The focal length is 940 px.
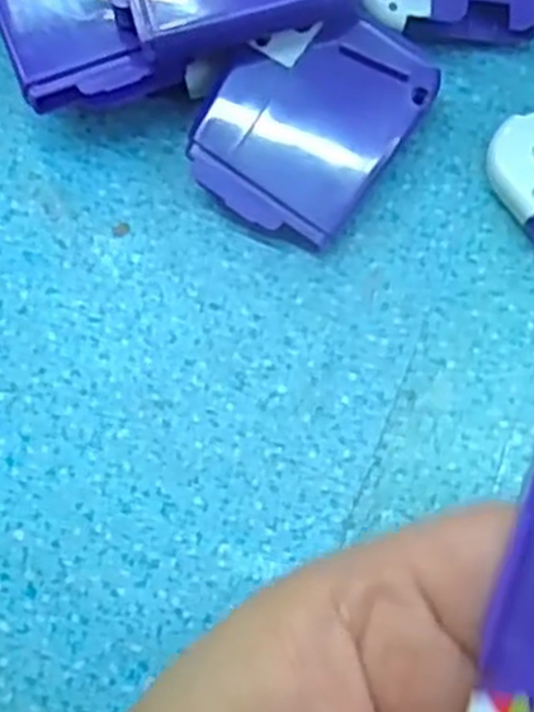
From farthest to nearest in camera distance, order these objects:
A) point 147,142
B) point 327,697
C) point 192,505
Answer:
point 147,142 → point 192,505 → point 327,697

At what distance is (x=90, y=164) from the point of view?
258 mm

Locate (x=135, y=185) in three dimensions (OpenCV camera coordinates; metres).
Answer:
(-0.035, -0.046, 0.255)

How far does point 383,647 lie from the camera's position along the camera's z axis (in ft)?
0.451

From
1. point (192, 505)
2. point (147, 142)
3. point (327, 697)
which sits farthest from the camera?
point (147, 142)

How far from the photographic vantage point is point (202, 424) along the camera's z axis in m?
0.239

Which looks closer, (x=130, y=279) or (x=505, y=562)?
(x=505, y=562)

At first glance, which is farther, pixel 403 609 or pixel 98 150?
pixel 98 150

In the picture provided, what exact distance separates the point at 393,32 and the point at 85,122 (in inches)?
3.47

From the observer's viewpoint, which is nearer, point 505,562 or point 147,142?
point 505,562

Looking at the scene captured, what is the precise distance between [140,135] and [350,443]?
10.2 centimetres

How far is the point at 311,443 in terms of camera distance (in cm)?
23.5

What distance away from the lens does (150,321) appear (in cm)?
24.7

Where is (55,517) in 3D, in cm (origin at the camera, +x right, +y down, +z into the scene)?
(-5.1, 3.9, 23.8)

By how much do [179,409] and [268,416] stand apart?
0.023m

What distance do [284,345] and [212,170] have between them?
4.8 centimetres

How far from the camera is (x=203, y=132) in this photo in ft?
0.774

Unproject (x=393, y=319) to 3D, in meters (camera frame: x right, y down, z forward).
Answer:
(0.032, -0.009, 0.239)

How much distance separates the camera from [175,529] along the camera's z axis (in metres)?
0.233

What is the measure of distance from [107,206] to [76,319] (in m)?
0.031

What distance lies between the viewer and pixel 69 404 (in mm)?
244

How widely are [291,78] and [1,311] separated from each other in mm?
97

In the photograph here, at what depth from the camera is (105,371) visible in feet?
0.802
